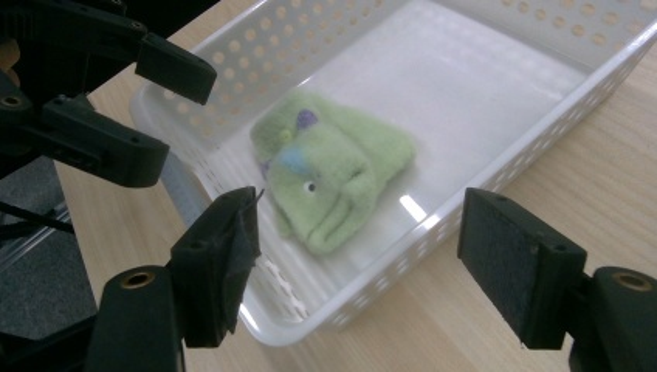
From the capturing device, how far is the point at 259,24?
26.0 cm

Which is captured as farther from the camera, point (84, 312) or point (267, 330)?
point (84, 312)

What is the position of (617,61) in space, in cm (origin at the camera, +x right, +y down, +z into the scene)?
(13.3, -5.7, 15.4)

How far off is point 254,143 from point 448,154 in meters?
0.145

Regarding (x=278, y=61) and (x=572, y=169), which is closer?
(x=572, y=169)

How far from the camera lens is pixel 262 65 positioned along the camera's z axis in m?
0.283

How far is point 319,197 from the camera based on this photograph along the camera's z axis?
216mm

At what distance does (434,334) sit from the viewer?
0.195m

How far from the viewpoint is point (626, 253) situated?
188 mm

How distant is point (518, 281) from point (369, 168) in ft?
0.421

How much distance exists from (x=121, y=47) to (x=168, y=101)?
81mm

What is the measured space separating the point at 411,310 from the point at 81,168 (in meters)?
0.182

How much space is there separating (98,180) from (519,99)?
14.95 inches

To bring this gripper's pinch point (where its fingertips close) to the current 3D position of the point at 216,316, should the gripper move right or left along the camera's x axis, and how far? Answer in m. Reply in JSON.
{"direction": "left", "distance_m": 0.032}

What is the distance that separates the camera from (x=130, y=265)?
0.272 meters

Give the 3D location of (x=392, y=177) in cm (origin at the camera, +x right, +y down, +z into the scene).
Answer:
(4.8, -0.6, 24.7)

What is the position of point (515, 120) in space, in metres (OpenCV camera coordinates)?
(0.135, -0.047, 0.242)

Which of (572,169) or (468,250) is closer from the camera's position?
(468,250)

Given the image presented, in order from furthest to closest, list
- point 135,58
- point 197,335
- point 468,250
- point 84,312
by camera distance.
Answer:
point 84,312 → point 135,58 → point 468,250 → point 197,335

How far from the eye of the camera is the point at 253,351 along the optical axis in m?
0.217

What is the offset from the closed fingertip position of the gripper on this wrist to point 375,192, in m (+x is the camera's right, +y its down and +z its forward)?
(0.019, -0.002, 0.085)

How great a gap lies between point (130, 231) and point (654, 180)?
37.8cm

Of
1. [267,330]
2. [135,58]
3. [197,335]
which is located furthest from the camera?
[135,58]

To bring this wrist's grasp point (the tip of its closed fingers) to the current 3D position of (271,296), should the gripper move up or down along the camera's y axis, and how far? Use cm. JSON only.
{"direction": "down", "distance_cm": 4.9}

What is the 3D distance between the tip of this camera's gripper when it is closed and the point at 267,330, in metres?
0.068

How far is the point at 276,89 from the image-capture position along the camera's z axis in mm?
306

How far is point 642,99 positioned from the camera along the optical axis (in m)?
0.225
